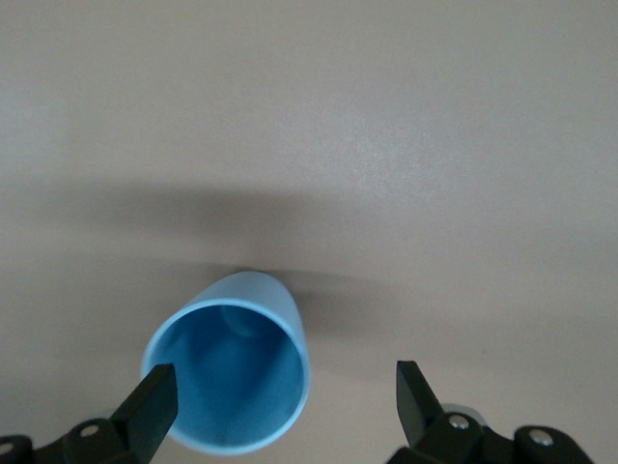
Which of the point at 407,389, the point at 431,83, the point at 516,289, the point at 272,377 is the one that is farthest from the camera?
the point at 516,289

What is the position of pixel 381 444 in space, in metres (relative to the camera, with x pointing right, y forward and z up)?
(0.055, 0.288, -0.163)

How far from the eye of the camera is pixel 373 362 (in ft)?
0.912

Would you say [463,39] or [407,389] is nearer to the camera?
[407,389]

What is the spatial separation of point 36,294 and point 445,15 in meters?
0.343

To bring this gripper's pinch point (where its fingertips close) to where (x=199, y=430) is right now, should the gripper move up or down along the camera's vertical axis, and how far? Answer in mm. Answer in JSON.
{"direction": "down", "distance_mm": 36}

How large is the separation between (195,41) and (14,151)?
14.6cm

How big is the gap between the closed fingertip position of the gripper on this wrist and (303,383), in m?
0.015

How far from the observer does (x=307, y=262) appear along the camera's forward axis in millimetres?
266

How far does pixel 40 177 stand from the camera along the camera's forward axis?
256 millimetres

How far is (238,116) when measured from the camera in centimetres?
25.1

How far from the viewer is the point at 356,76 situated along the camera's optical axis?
248 mm

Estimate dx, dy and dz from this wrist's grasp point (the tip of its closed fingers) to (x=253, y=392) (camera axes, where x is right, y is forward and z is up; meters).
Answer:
(-0.023, 0.054, -0.033)

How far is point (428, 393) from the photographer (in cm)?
12.2

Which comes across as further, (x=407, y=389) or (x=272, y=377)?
(x=272, y=377)

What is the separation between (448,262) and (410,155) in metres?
0.081

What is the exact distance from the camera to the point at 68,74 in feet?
0.807

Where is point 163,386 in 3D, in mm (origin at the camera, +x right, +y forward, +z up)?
(-55, 137, -56)

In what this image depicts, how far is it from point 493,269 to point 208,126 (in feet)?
0.737

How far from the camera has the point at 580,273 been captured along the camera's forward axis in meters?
0.268

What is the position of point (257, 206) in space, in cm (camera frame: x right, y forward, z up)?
(-3.8, 26.0, 1.9)

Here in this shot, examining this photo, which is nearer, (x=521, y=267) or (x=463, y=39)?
(x=463, y=39)

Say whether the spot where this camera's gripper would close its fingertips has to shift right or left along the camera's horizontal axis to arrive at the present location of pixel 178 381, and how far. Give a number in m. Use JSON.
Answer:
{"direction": "left", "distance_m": 0.059}

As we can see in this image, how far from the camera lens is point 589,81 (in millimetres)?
249

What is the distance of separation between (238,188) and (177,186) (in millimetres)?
43

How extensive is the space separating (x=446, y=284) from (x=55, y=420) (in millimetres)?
312

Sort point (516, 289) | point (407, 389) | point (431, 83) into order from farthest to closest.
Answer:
point (516, 289), point (431, 83), point (407, 389)
